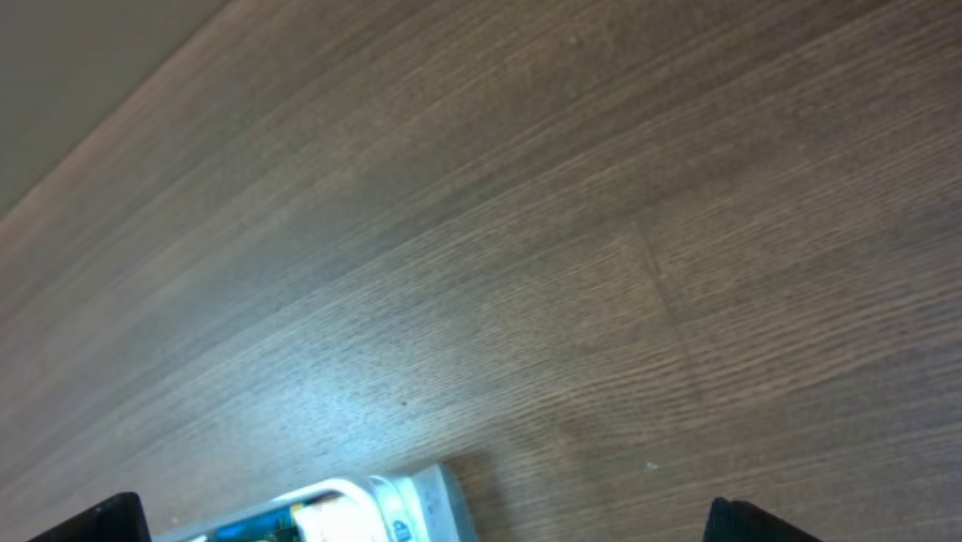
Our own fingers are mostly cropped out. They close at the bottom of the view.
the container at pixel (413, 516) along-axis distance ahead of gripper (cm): 15
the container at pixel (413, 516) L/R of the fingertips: left
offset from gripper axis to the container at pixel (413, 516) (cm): 1 left, then 14 down
